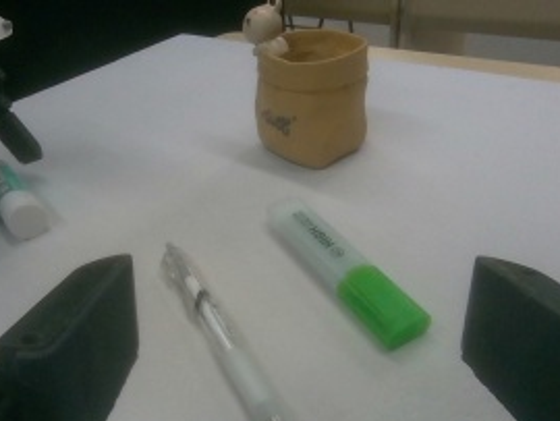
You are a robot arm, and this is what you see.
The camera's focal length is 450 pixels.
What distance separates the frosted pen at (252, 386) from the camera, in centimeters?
The depth is 18.8 centimeters.

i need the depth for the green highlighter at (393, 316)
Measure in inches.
It's about 7.8 inches away.

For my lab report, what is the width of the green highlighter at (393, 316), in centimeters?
My estimate is 2.2 centimeters.

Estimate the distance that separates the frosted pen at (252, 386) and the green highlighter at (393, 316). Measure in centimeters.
It comes to 6.8 centimeters.

